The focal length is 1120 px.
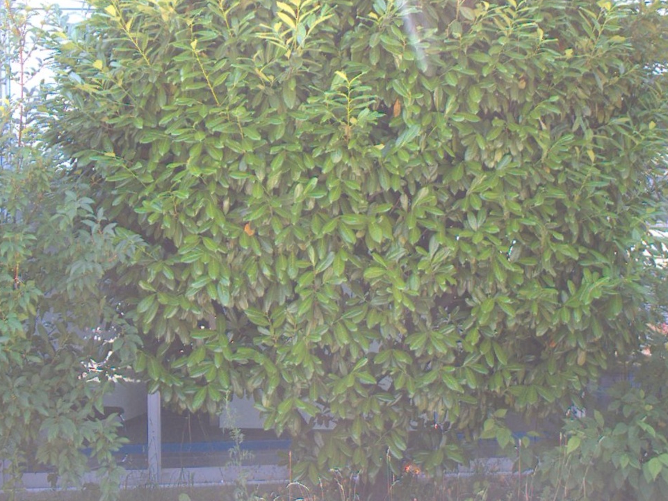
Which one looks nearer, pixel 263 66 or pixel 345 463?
pixel 263 66

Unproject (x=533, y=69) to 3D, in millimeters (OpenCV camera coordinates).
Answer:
(913, -791, 5182)

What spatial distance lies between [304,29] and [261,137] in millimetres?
492

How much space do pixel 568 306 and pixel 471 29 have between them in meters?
1.37

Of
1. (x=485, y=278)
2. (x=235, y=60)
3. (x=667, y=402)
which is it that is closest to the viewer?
(x=235, y=60)

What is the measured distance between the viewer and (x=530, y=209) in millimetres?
5294

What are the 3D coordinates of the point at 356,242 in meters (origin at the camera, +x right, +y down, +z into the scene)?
(0.10, -0.03, 5.25)

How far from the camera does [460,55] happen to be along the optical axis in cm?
512

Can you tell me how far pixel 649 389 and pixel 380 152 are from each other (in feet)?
7.73

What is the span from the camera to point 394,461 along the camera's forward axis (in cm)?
594

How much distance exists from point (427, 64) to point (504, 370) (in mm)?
1524

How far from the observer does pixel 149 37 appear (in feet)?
17.3

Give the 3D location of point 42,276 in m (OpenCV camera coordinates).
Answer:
(-1.34, 0.12, 5.13)

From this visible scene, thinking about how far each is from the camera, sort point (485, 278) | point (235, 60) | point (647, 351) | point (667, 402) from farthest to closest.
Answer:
1. point (647, 351)
2. point (667, 402)
3. point (485, 278)
4. point (235, 60)

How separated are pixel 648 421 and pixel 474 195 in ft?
5.21

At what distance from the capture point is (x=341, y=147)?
191 inches

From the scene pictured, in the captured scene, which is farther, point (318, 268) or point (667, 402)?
point (667, 402)

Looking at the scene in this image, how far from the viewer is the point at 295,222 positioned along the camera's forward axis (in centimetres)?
494

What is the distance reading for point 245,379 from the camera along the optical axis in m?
5.38

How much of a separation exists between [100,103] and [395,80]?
4.99 feet

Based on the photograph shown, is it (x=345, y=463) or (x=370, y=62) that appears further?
(x=345, y=463)

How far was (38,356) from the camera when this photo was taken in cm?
522

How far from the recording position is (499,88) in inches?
203
